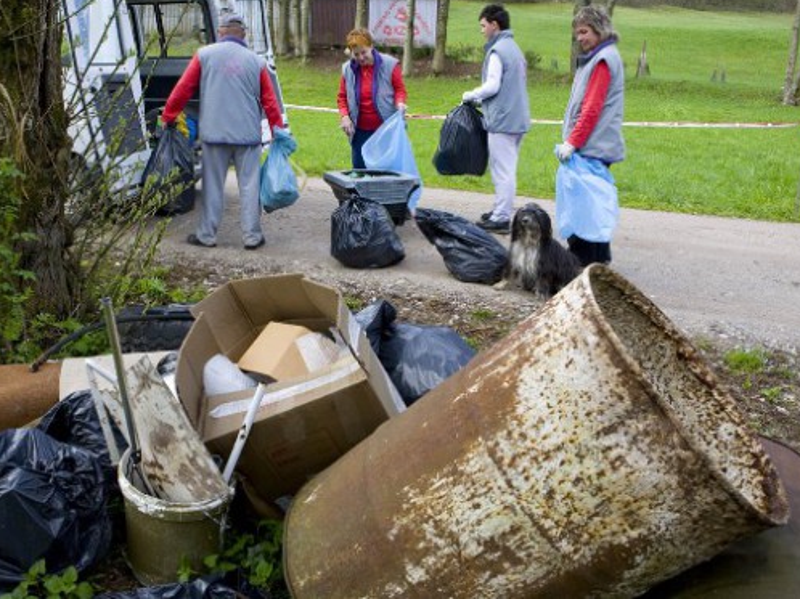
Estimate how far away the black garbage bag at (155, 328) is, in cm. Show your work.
Opposite edges: (119, 324), (193, 321)
Actual size ≈ 33.7 cm
Size in pixels = sqrt((193 - 119)^2 + (324 - 321)^2) = 74 px
Focal length ≈ 850 px
Distance from the camera = focal length * actual size / size in pixels = 850 * 33.7 / 74 = 387.1 cm
